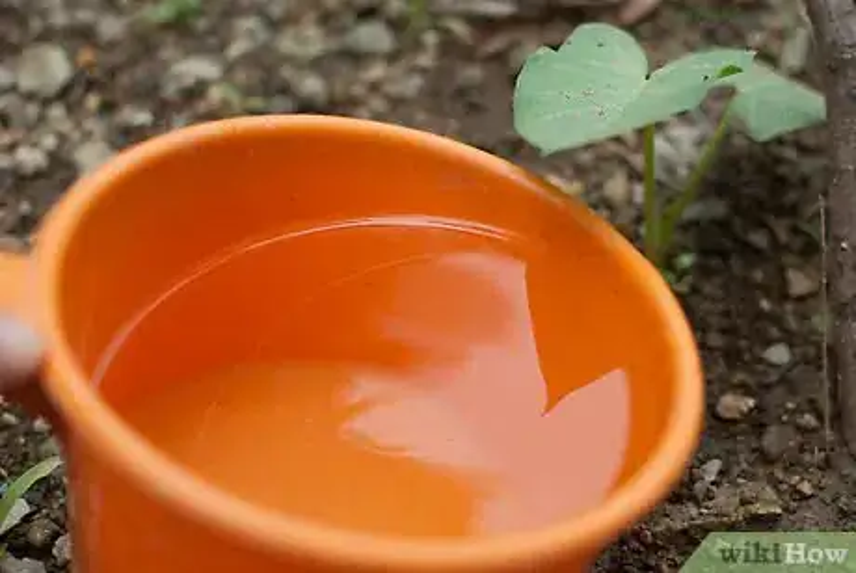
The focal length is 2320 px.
the plant stem at pixel [693, 181] range from camera - 69 centimeters.
camera proximity the rock in soil at pixel [192, 73] vs the young plant sprout at pixel [648, 99] - The young plant sprout.
d(the surface at [257, 82], the small pebble at pixel [43, 69]) - 7 centimeters.
point-to-point distance the young plant sprout at pixel [648, 99]–the plant stem at pixel [693, 181] - 9 centimeters.
camera-nearest of the surface at [45, 356] and the small pebble at pixel [43, 69] - The surface at [45, 356].
distance from camera to the surface at [257, 82] - 75 centimeters.
depth at the surface at [737, 373] - 68 centimeters.
